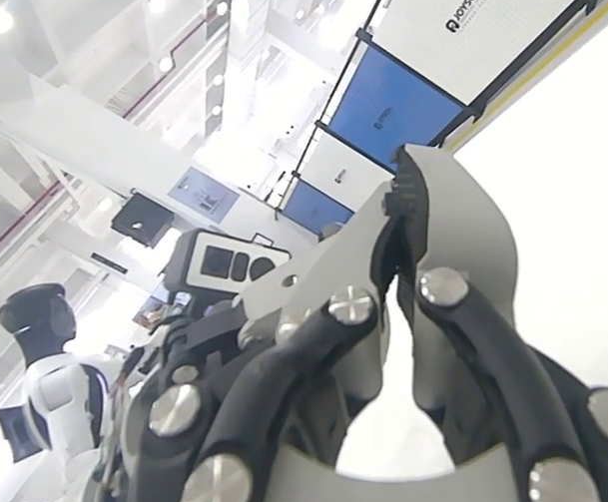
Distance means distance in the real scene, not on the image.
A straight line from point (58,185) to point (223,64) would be 3.1 m long.
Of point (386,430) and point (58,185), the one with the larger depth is point (58,185).
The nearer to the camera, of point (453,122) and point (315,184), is point (453,122).
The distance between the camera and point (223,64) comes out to 7.8 m.
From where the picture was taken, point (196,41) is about 7.7 m away.
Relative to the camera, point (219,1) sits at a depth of 7.6 m.
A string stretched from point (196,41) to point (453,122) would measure 5.9 m.
